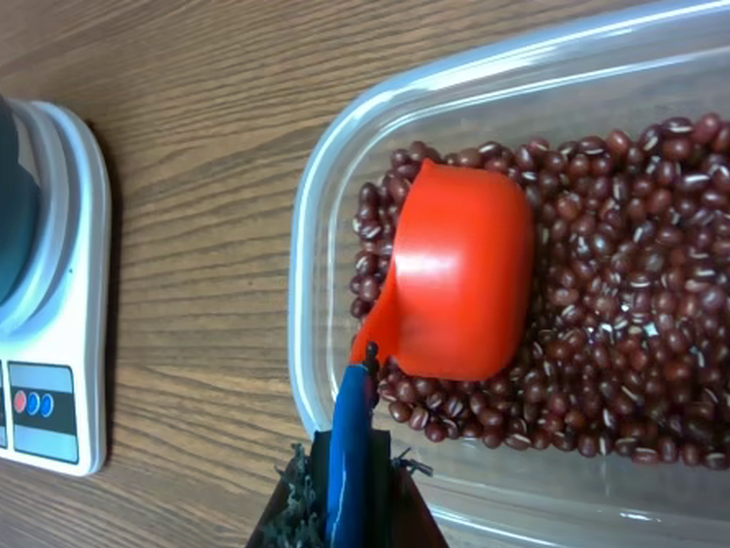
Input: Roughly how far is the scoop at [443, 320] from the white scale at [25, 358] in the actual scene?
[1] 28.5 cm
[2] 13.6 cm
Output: 1
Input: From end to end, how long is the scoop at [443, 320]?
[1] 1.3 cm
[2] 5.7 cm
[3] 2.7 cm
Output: 2
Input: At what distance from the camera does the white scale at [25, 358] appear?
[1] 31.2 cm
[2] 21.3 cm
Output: 1
